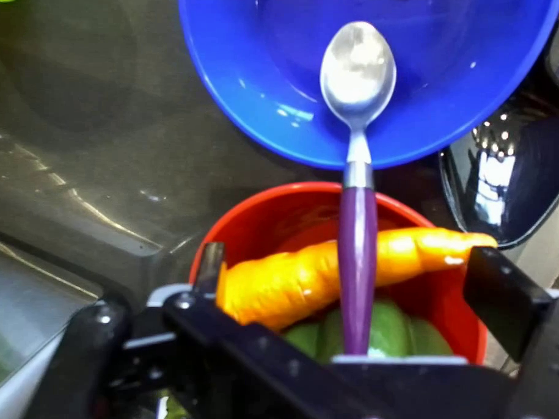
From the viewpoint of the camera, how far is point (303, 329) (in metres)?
0.20

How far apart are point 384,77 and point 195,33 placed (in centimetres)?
8.3

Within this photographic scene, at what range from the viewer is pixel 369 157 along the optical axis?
18.4 cm

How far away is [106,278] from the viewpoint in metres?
0.29

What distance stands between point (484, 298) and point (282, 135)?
104mm

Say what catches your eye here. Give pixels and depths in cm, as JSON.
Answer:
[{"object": "green pepper", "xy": [396, 333], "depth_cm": 19.1}, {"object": "carrot", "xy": [276, 286], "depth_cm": 19.0}, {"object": "red bowl", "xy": [289, 219], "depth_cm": 22.7}, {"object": "black ladle", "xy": [508, 170], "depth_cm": 18.1}, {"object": "blue bowl", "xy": [265, 86], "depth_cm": 21.3}, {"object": "spoon", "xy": [358, 178], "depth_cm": 17.5}]

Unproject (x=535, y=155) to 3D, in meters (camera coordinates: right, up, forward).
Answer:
(0.103, 0.022, 0.184)

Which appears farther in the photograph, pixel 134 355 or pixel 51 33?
pixel 51 33

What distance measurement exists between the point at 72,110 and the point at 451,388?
253mm

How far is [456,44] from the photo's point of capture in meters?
0.20

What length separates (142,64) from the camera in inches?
9.62

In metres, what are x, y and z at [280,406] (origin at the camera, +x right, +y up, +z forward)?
(0.000, -0.034, 0.078)

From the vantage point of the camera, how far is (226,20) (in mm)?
202

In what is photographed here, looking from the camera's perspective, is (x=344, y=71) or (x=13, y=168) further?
(x=13, y=168)

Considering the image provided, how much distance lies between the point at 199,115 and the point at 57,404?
0.19m

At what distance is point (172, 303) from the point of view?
11.2 centimetres

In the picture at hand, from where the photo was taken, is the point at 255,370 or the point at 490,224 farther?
the point at 490,224

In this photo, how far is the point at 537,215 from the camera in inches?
7.24
